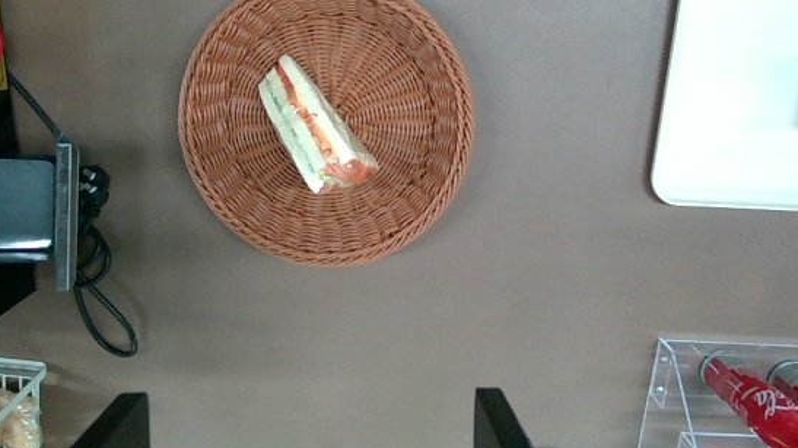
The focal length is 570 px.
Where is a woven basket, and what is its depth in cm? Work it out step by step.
Pixel: (384, 64)
Edges: (180, 118), (473, 118)
Span in the image = 473 − 180 = 293 px
Real span ≈ 29.1 cm
Distance from the camera = focal length × real span ÷ span in the image = 570 × 29.1 ÷ 293 = 56.6 cm
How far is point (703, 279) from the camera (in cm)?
66.4
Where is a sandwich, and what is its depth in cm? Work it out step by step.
Pixel: (333, 159)
Edges: (286, 148), (333, 110)
Span in the image = √((333 − 286)² + (148 − 110)²) = 60 px
Real span ≈ 5.6 cm
Distance from the camera = focal length × real span ÷ span in the image = 570 × 5.6 ÷ 60 = 53.2 cm
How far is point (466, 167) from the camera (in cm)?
57.4
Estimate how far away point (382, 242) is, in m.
0.598
